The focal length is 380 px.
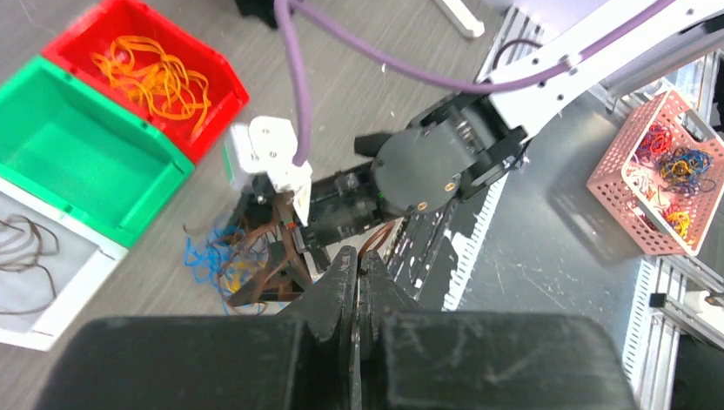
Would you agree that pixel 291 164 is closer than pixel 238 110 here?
Yes

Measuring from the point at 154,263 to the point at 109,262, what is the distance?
5.2 centimetres

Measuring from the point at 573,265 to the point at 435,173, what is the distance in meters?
0.560

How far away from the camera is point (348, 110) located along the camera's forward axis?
58.9 cm

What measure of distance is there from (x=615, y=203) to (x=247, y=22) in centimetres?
71.9

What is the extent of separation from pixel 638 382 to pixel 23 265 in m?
0.929

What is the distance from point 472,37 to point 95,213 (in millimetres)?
681

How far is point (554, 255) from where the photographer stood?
0.660m

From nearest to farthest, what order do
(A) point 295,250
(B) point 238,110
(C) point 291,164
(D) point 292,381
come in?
(D) point 292,381, (C) point 291,164, (A) point 295,250, (B) point 238,110

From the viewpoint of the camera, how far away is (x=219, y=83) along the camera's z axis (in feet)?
1.610

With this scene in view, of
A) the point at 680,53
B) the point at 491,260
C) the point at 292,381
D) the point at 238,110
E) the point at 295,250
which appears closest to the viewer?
the point at 292,381

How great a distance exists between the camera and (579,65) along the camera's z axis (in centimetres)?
27.8

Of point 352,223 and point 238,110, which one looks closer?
point 352,223

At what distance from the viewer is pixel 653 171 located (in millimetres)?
777

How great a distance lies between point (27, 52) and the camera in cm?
45.4

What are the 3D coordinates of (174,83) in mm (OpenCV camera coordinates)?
(-248, -161, 495)

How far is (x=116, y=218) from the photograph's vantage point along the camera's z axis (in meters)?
0.443

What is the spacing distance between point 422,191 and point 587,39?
0.577 feet

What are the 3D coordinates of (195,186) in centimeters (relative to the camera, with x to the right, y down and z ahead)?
(-21.6, -2.4, 48.5)

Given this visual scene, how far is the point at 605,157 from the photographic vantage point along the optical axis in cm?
74.7

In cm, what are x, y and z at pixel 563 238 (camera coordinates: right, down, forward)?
(36.4, 6.1, 67.7)

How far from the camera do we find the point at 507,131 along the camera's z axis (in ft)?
0.989

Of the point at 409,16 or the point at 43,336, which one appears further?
the point at 409,16
